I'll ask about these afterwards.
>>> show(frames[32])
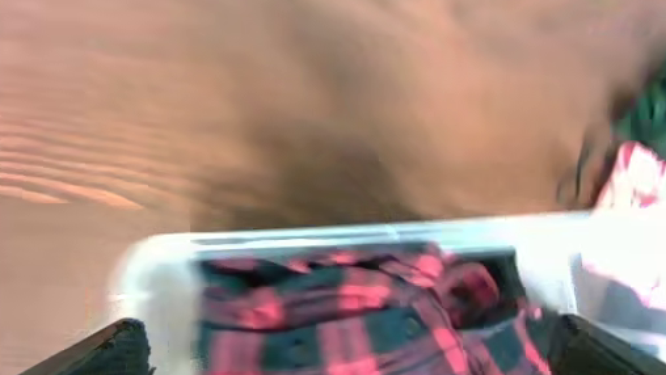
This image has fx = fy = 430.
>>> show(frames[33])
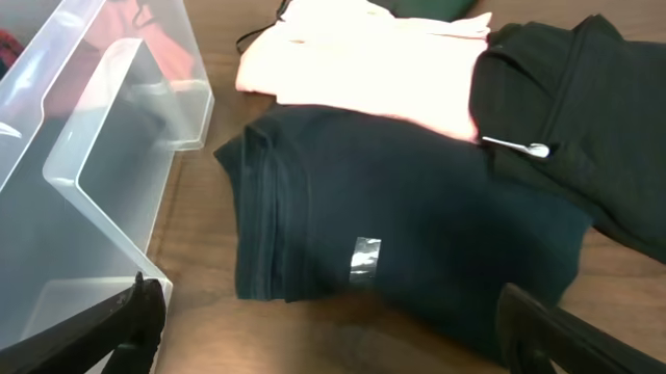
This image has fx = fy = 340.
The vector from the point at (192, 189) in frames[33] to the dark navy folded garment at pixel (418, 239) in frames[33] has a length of 0.16 m.
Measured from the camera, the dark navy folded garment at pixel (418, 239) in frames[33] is 0.17 m away.
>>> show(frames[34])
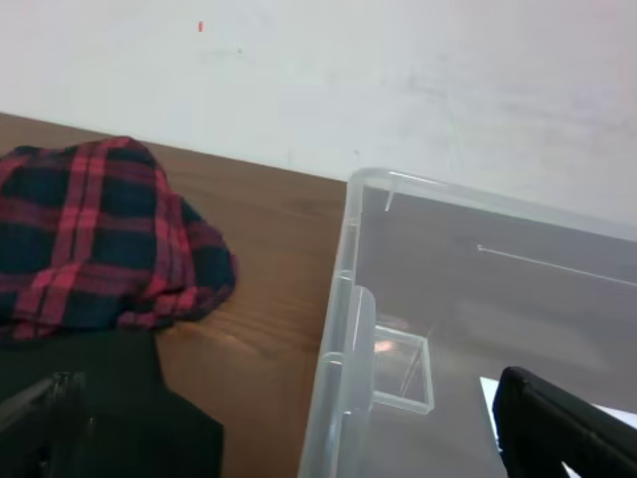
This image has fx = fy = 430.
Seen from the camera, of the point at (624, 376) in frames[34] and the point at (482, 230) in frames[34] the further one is the point at (624, 376) in frames[34].
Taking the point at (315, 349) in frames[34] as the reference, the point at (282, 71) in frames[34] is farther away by 0.21 m.
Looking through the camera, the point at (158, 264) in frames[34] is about 0.32 m away.
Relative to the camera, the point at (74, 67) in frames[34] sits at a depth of 0.57 m.
